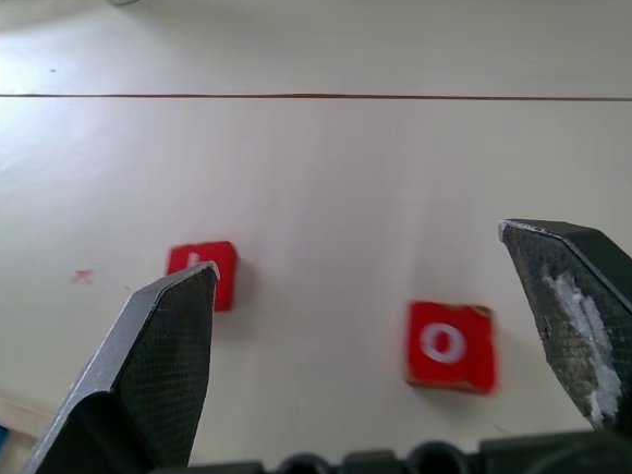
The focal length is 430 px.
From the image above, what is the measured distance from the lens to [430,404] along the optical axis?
151mm

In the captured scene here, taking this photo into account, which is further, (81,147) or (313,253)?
(81,147)

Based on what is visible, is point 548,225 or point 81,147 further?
point 81,147

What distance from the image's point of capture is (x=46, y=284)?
0.706ft

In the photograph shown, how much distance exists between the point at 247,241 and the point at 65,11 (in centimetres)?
35.2

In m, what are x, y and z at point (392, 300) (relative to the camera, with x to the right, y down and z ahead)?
(0.031, 0.026, 0.175)

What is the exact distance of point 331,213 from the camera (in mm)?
204

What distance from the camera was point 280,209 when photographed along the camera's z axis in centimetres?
21.1

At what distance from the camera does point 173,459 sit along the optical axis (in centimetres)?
7.0

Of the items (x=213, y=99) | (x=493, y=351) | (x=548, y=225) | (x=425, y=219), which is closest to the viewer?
(x=548, y=225)

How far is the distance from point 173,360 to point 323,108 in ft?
0.646

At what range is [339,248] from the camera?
0.632 ft

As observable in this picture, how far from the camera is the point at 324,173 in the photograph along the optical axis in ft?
0.715

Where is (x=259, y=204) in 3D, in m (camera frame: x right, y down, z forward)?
(-0.028, -0.016, 0.215)

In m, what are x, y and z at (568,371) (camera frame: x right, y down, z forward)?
(0.045, 0.024, 0.077)

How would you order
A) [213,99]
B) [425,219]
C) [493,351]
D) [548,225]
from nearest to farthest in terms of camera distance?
[548,225]
[493,351]
[425,219]
[213,99]

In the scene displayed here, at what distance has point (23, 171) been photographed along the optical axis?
0.906 ft

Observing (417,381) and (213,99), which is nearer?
(417,381)

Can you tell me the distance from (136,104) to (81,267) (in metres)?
0.133

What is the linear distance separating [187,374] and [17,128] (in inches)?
12.49

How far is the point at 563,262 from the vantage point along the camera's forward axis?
77 mm

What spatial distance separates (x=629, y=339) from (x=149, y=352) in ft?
0.236

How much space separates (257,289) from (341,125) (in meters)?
0.104
